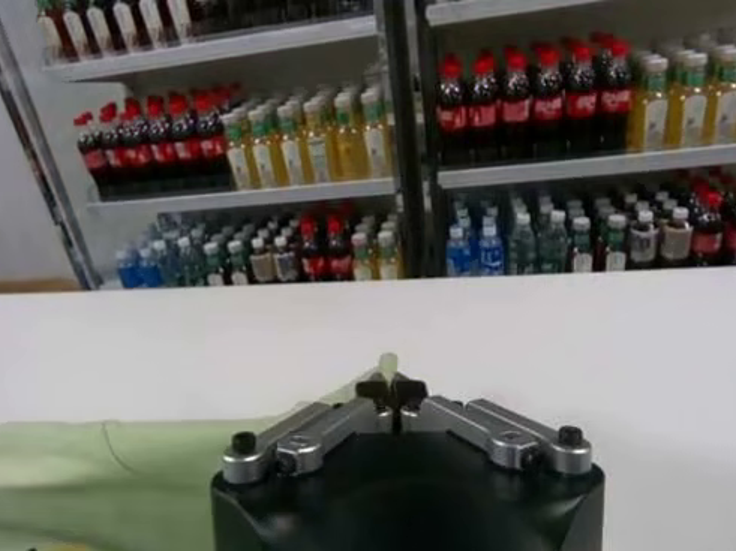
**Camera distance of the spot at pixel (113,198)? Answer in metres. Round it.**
1.4

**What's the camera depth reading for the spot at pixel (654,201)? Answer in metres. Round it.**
1.2

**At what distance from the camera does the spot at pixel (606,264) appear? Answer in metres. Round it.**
1.2

